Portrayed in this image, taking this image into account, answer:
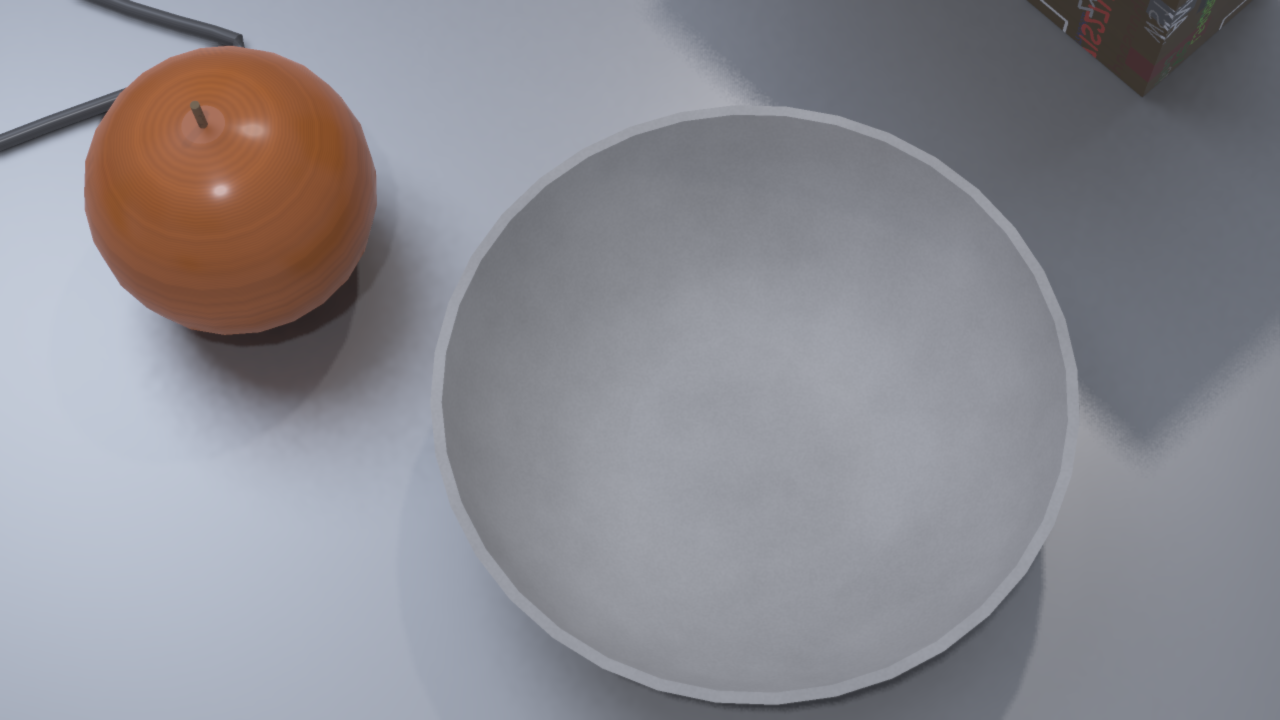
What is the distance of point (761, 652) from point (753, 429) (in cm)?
7.0

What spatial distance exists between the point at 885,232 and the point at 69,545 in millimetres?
245

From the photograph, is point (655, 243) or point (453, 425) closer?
point (453, 425)

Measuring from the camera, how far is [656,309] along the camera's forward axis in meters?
0.598

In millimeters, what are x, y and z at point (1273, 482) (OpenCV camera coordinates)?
(177, 34, 579)

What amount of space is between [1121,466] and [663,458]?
12.8 cm

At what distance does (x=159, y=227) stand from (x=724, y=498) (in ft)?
0.557

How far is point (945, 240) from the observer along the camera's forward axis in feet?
1.895

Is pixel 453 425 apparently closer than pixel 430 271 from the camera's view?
Yes

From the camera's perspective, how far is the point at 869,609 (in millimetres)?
553

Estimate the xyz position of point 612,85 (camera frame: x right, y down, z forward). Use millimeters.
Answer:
(-8, -84, 636)

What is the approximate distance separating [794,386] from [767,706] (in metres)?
0.092

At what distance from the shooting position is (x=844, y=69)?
63.6cm

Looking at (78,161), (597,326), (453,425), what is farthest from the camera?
(78,161)

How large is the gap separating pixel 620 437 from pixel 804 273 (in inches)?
2.82

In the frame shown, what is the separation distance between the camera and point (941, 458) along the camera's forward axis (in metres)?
0.575

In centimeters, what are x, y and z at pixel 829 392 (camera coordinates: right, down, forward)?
(5.4, 0.9, 58.9)

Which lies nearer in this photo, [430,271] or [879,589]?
[879,589]

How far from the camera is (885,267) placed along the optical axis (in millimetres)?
590

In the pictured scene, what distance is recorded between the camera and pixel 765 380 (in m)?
0.591

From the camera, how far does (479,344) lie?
1.854 ft

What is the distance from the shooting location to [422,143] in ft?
2.065

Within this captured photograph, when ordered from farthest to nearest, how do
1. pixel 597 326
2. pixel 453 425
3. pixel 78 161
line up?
pixel 78 161
pixel 597 326
pixel 453 425
